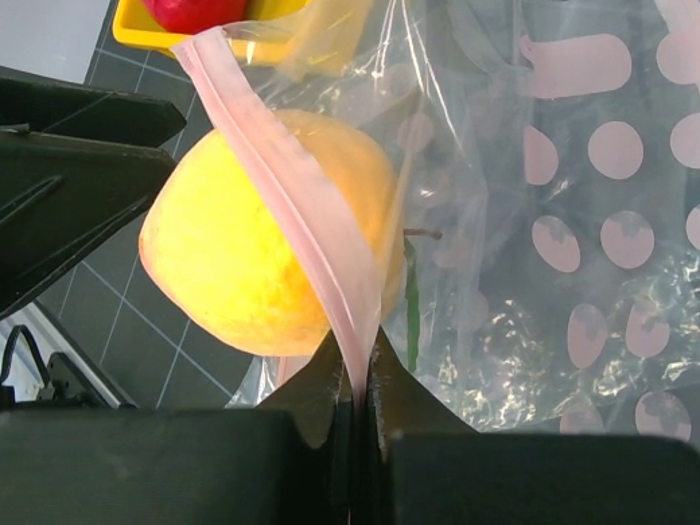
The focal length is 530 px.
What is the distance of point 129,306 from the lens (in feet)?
1.66

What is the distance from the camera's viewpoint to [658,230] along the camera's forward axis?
0.812ft

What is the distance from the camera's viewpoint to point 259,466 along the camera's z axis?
0.03m

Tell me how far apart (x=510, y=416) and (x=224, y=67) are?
0.23 meters

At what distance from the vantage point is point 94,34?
2.060 feet

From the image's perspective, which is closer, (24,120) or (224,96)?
(224,96)

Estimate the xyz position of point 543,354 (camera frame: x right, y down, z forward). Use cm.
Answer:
(10.2, 4.8, 27.2)

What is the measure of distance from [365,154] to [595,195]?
0.17 metres

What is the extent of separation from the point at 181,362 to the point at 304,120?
0.35 metres

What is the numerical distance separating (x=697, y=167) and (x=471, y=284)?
0.12m

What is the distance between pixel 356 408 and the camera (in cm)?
9.1

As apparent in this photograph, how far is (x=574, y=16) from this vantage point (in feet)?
0.94

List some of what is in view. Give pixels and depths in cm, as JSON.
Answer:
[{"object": "peach", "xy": [244, 251], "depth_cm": 13.3}, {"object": "zipper strip", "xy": [296, 177], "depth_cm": 11.5}]

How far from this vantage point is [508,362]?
0.929 feet

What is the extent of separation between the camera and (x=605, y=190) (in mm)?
265

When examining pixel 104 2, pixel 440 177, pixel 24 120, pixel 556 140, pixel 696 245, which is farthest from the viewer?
pixel 104 2

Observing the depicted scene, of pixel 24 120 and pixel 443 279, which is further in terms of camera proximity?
pixel 443 279

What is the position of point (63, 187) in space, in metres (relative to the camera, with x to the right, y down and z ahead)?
(-0.090, -0.024, 0.169)
